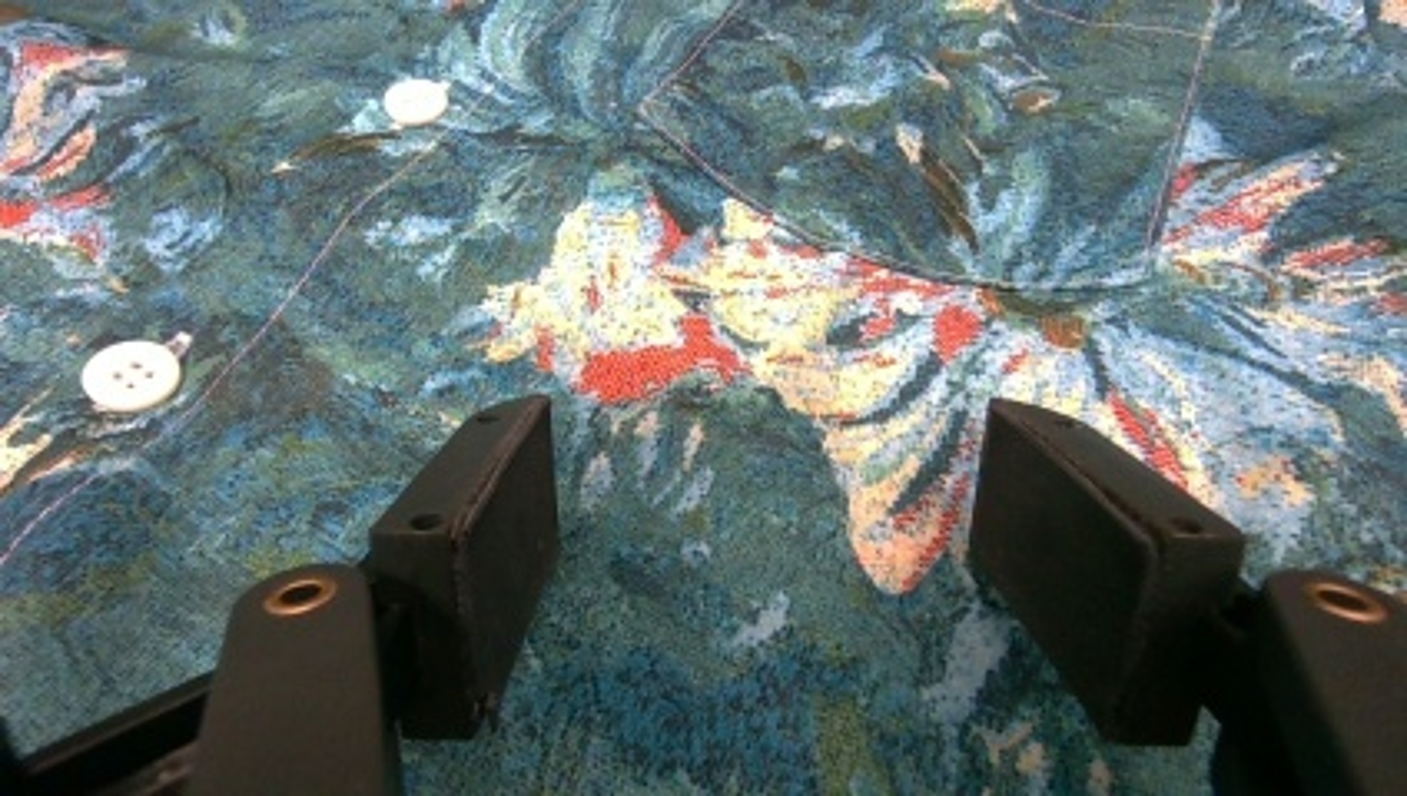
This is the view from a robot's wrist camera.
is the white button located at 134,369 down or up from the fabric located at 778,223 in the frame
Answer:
Down.
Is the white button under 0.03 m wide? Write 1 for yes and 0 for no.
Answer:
1
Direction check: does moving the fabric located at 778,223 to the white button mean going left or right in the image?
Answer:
Left.
